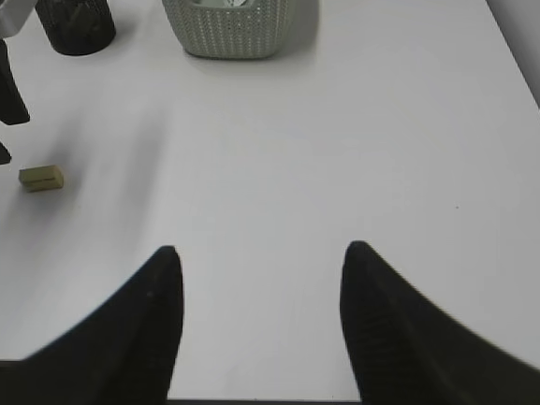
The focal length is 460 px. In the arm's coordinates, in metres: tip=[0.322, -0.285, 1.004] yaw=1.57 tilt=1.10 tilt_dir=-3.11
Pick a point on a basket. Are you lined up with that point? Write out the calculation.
Basket: at (225, 19)
Where the gripper would land if lowered vertically: below the image
Error right in the image ≈ -0.042 m
Error up in the image ≈ 0.374 m
Image right, in the arm's axes = (cos(yaw), sin(yaw)) = (cos(1.57), sin(1.57)) = (0.001, 1.000)
Image up, in the arm's axes = (-sin(yaw), cos(yaw)) = (-1.000, 0.001)
Move = error right × image right + error up × image up = -0.042 × (0.001, 1.000) + 0.374 × (-1.000, 0.001) = (-0.374, -0.042) m
Target = tip + move = (0.322, -0.285) + (-0.374, -0.042) = (-0.052, -0.327) m
Distance to move = √((-0.374)² + (-0.042)²) = 0.376 m
Lined up (within 0.02 m)? 0.376 ≥ 0.02, so no
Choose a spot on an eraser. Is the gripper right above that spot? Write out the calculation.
Eraser: at (41, 177)
Where the gripper would land if lowered vertically: below the image
Error right in the image ≈ -0.200 m
Error up in the image ≈ 0.205 m
Image right, in the arm's axes = (cos(yaw), sin(yaw)) = (cos(1.57), sin(1.57)) = (0.001, 1.000)
Image up, in the arm's axes = (-sin(yaw), cos(yaw)) = (-1.000, 0.001)
Move = error right × image right + error up × image up = -0.200 × (0.001, 1.000) + 0.205 × (-1.000, 0.001) = (-0.205, -0.200) m
Target = tip + move = (0.322, -0.285) + (-0.205, -0.200) = (0.117, -0.485) m
Distance to move = √((-0.205)² + (-0.200)²) = 0.286 m
Lined up (within 0.02 m)? 0.286 ≥ 0.02, so no
